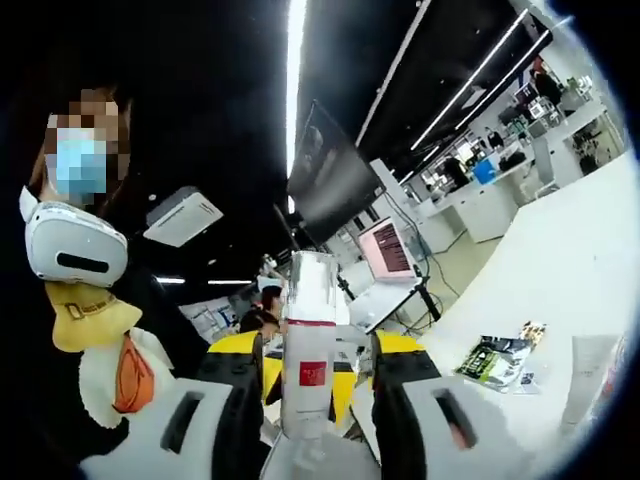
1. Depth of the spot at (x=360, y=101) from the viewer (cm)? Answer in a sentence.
In this image, the depth of the spot at (x=360, y=101) is roughly 261 centimeters.
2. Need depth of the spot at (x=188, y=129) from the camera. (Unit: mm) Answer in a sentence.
Along the camera's viewing axis, the spot at (x=188, y=129) is 1640 millimeters out.
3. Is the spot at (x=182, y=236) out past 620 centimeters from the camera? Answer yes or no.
no
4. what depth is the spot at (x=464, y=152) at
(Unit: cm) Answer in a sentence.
The range from the camera to the spot at (x=464, y=152) is 410 centimeters.
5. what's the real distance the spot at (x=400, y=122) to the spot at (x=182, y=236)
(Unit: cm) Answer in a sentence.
The spot at (x=400, y=122) and the spot at (x=182, y=236) sit about 458 centimeters from each other.
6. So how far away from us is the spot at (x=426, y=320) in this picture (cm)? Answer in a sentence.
The estimated depth of the spot at (x=426, y=320) from the camera is 182 centimeters.
